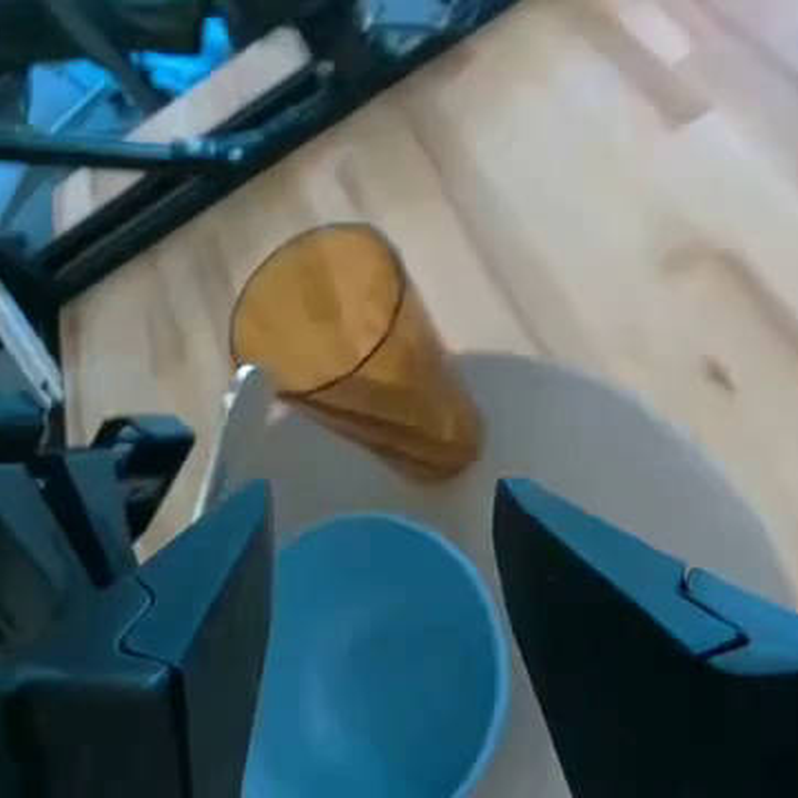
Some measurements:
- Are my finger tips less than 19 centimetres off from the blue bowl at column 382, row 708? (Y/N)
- N.
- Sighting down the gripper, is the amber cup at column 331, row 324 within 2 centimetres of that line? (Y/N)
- N.
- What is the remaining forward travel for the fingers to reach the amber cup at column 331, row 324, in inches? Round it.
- That'd be 11 inches.
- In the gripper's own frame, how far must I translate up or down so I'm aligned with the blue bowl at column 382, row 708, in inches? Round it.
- It's 9 inches down in the gripper's frame.
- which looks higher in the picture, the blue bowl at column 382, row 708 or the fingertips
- In the picture, the fingertips appear higher than the blue bowl at column 382, row 708.
